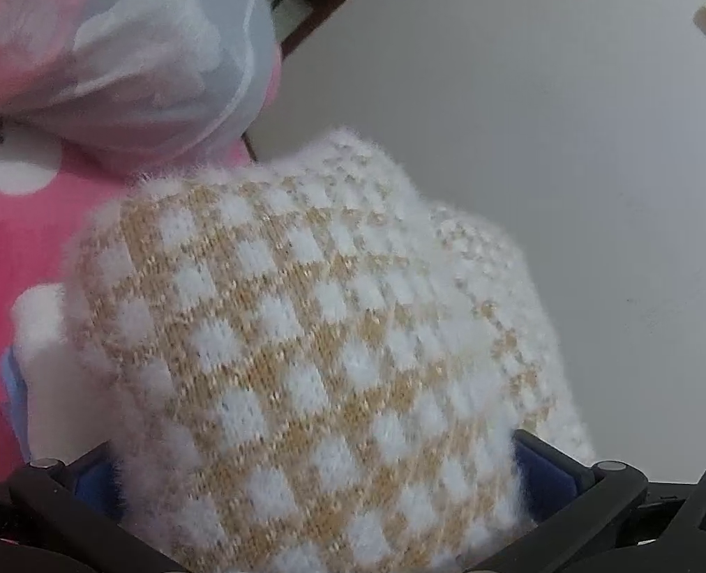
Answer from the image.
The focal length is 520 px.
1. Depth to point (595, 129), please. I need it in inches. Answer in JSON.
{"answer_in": 44.6}
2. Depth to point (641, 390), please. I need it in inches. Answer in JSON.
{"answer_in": 38.6}
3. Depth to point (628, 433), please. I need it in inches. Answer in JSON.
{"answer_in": 38.5}
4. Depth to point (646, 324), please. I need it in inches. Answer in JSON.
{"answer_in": 39.3}
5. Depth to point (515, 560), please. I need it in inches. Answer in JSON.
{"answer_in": 2.7}
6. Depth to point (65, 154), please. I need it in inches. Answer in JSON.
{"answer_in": 13.4}
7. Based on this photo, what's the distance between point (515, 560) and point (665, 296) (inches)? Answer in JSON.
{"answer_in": 44.2}
